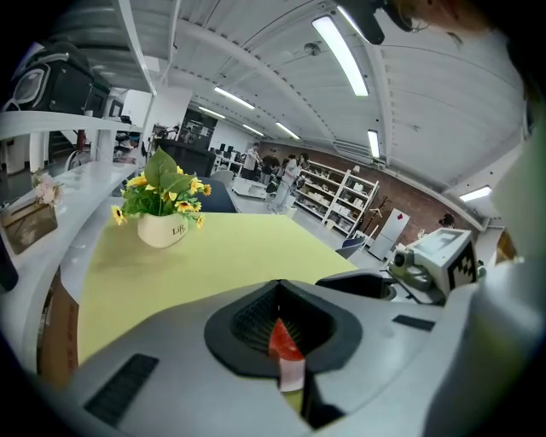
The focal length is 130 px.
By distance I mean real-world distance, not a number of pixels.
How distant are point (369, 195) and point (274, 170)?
303.1cm

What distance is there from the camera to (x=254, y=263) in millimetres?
325

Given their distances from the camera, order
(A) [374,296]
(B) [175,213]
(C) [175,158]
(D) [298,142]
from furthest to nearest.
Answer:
(D) [298,142], (C) [175,158], (B) [175,213], (A) [374,296]

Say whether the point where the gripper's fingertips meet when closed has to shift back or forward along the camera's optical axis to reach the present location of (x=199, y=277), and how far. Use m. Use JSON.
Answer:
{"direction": "forward", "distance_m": 0.110}

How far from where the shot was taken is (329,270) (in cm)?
42.0

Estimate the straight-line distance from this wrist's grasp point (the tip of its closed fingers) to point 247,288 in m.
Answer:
0.034

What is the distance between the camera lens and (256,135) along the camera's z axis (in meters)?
5.161

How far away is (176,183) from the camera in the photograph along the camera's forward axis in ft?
0.639

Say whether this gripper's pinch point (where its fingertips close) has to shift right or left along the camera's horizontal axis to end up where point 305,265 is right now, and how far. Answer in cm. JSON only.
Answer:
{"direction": "right", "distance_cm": 9.2}

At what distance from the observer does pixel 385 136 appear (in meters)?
2.144

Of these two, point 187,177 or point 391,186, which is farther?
point 391,186

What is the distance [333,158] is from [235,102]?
13.239ft

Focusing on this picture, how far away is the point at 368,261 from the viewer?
276.1 centimetres

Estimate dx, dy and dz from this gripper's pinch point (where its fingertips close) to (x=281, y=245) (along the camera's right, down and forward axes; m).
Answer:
(0.013, 0.050, 0.352)

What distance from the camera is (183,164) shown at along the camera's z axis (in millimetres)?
819

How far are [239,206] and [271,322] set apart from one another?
273.4 cm

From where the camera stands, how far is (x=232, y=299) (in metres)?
0.071

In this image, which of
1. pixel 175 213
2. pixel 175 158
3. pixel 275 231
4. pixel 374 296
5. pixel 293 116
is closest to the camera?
pixel 374 296

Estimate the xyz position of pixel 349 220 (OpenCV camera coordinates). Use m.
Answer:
(2.356, 0.117, 3.775)

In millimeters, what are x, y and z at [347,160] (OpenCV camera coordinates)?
(2524, -1965, 3951)

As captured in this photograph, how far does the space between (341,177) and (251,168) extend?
9.997 ft

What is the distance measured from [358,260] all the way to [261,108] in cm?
540.0

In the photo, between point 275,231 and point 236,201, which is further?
point 236,201

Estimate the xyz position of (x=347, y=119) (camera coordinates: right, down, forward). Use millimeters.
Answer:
(1735, -2358, 2410)

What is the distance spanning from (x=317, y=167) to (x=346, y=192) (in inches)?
58.00

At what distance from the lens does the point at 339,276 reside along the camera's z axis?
17.6 centimetres

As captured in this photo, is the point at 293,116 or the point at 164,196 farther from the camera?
the point at 293,116
